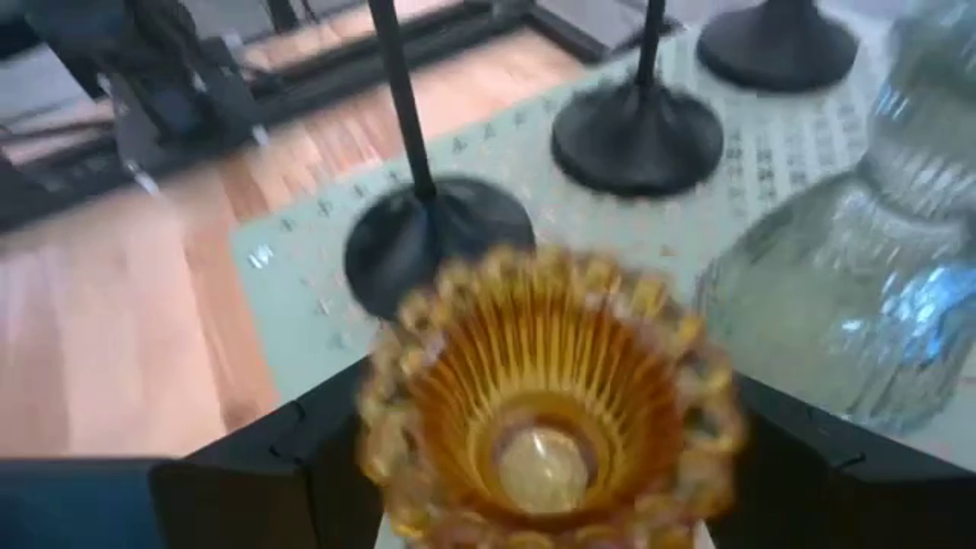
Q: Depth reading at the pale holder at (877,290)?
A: Estimated at 0.112 m.
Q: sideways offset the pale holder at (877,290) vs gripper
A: Approximately 0.078 m to the right.
